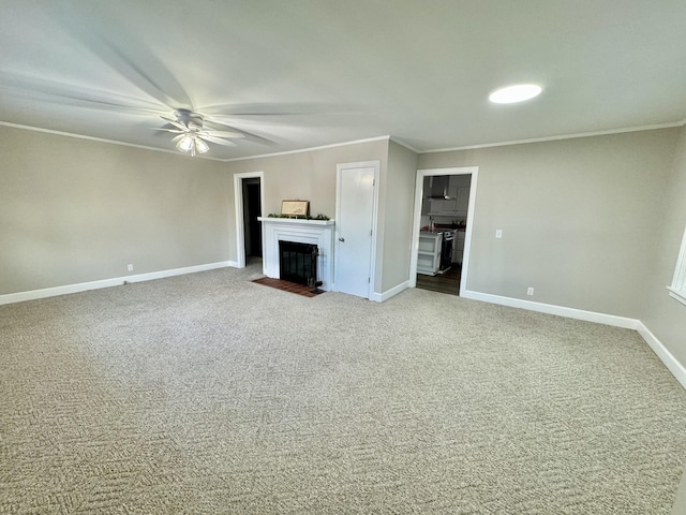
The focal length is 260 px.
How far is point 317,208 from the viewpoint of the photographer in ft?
15.1

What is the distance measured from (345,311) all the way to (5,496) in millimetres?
2922

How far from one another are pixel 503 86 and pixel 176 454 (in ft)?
11.0

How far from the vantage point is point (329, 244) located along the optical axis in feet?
14.6

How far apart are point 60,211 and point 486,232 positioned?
637 cm

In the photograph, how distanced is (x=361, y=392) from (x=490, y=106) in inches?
109

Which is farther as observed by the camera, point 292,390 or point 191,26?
point 292,390

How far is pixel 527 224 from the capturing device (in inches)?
147

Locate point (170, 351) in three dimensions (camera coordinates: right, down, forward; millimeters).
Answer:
(-1661, 906, 2559)

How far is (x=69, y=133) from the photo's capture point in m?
3.83

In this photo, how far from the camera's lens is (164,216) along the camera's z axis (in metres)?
5.01

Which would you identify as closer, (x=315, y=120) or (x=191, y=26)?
(x=191, y=26)

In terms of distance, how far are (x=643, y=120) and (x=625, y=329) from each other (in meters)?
2.38

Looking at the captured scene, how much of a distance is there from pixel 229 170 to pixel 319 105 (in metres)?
3.97

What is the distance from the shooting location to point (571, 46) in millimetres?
1559

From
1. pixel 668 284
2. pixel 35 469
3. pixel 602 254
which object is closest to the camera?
pixel 35 469

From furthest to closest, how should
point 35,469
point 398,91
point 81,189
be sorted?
point 81,189 > point 398,91 > point 35,469

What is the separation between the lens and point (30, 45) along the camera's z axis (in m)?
1.68

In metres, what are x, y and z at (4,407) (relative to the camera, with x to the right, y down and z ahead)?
(-2.30, 1.02, 1.80)

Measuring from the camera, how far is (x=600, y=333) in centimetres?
315

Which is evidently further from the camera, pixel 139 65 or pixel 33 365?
pixel 33 365

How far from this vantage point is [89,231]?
4.20m

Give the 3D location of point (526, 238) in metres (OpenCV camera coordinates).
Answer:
(2.61, -0.27, 3.76)
